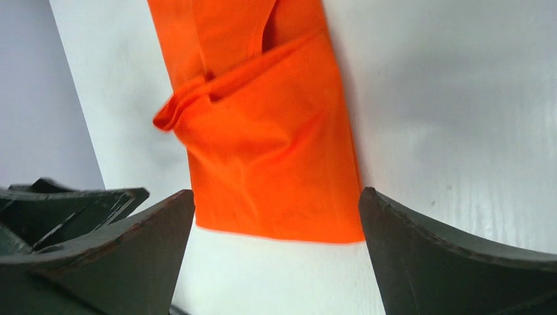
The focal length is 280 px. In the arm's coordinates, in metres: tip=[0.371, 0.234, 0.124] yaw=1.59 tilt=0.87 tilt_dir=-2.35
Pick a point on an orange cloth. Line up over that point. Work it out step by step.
Orange cloth: at (254, 114)
Going straight down, the gripper lands at: (358, 150)
Offset right in the image ~ -0.094 m
Offset up in the image ~ 0.024 m
Image right, in the arm's axes = (cos(yaw), sin(yaw)) = (cos(1.59), sin(1.59)) = (-0.019, 1.000)
Image up, in the arm's axes = (-sin(yaw), cos(yaw)) = (-1.000, -0.019)
Move = offset right * image right + offset up * image up = -0.094 * (-0.019, 1.000) + 0.024 * (-1.000, -0.019) = (-0.022, -0.094) m
New position = tip + move = (0.371, 0.234) + (-0.022, -0.094) = (0.349, 0.140) m
Distance to move = sqrt((-0.022)**2 + (-0.094)**2) = 0.097 m
Lined up to begin with (within 0.02 m)? 0.097 >= 0.02, so no
